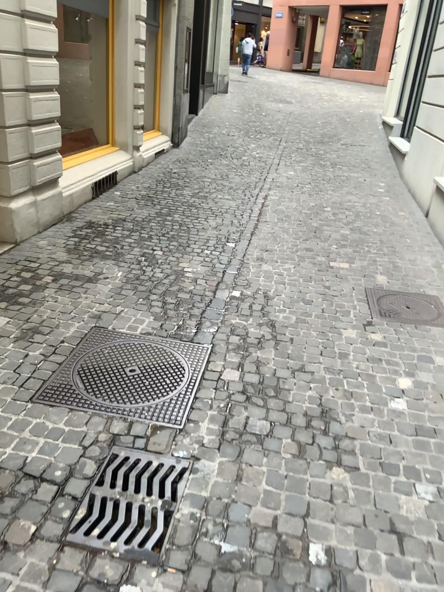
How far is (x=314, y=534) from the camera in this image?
1.92 meters

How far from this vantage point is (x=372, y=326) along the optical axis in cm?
352

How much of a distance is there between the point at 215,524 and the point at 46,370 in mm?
1347

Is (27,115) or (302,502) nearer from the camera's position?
(302,502)

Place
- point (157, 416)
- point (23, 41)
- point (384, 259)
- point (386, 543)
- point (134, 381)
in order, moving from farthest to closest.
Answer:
point (384, 259) → point (23, 41) → point (134, 381) → point (157, 416) → point (386, 543)

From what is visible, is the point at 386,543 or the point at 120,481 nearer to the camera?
the point at 386,543

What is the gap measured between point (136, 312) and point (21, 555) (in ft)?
6.26

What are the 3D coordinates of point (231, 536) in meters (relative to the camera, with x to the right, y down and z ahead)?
(0.04, 0.95, 1.89)

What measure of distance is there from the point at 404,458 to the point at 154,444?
119cm

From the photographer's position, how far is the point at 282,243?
4953 millimetres

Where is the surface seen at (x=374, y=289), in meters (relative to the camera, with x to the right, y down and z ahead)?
(1.28, 0.00, 4.10)

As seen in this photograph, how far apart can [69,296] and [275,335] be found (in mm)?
1520

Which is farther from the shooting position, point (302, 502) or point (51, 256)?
point (51, 256)

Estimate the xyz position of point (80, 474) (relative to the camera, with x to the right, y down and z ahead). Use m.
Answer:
(-0.61, 0.80, 2.12)

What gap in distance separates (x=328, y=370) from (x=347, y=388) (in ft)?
0.63

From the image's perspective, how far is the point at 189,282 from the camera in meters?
4.00

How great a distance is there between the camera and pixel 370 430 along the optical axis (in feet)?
8.23

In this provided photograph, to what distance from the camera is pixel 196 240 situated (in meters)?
4.82

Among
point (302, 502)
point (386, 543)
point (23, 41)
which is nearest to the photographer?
point (386, 543)

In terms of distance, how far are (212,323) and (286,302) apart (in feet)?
2.22

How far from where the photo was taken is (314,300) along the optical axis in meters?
3.84

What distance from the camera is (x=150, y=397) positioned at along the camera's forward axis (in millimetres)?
2635

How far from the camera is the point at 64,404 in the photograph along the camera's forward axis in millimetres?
2510
